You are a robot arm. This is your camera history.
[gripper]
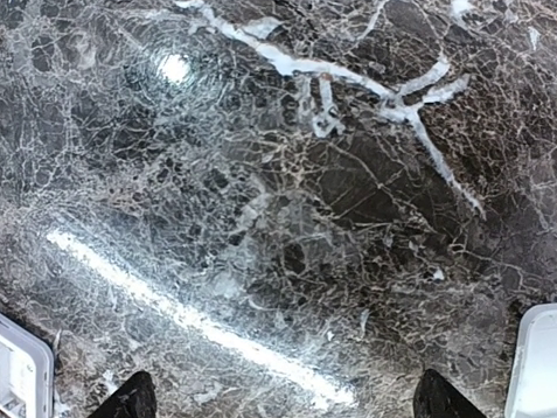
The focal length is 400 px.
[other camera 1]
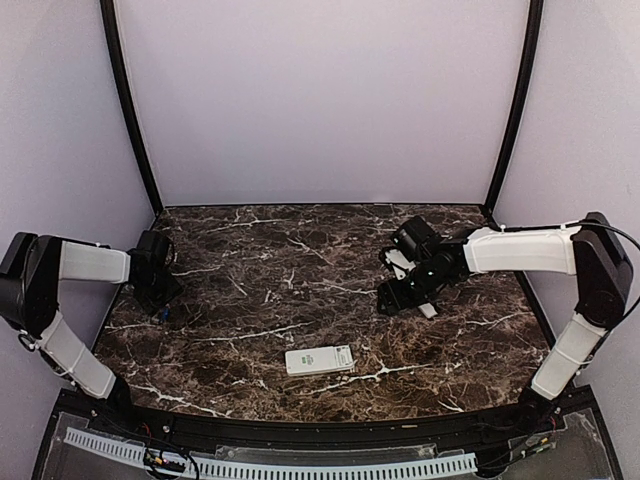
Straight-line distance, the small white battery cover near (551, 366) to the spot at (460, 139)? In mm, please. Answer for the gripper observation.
97 mm.
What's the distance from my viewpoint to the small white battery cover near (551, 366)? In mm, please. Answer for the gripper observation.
124 mm.
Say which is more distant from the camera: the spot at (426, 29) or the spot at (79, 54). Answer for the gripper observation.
The spot at (79, 54).
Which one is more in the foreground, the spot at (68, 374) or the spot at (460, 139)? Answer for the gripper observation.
The spot at (460, 139).
